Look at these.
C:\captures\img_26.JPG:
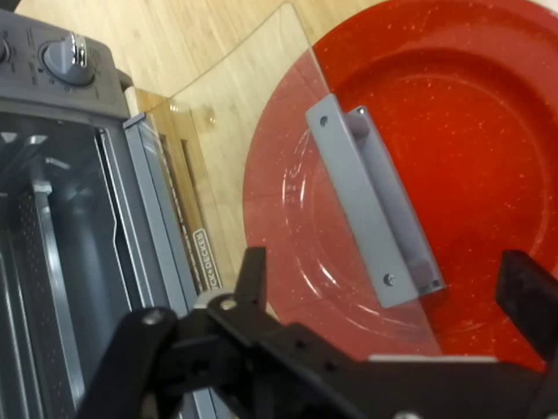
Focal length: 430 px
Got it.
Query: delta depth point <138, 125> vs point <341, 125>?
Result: about 105 millimeters
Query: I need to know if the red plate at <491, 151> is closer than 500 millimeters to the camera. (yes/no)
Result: yes
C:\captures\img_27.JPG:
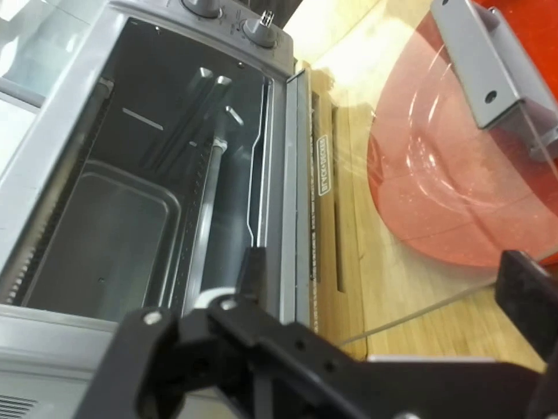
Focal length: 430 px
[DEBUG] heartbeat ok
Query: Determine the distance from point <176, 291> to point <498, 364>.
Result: about 393 millimeters
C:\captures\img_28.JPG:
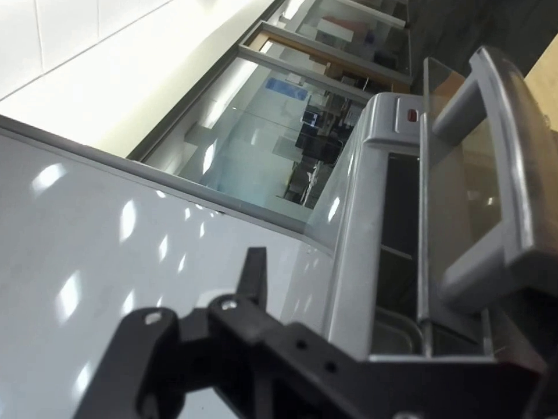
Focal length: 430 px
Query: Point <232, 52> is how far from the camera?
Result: about 5139 millimeters
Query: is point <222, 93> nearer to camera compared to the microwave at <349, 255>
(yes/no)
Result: no
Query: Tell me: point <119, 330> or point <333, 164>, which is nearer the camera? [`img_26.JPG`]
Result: point <119, 330>
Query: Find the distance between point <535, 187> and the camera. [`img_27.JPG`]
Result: about 218 millimeters
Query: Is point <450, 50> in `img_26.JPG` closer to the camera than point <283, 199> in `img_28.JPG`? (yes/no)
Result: yes
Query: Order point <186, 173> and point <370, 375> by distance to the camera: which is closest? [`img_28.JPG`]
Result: point <370, 375>
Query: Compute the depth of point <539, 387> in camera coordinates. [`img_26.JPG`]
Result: about 75 millimeters
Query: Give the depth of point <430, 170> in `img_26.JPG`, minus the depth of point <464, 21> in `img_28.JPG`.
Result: -3610 millimeters
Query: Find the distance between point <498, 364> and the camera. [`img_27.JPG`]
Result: about 93 millimeters
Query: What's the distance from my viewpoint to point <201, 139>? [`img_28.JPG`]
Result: about 4227 millimeters
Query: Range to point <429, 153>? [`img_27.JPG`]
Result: about 293 millimeters
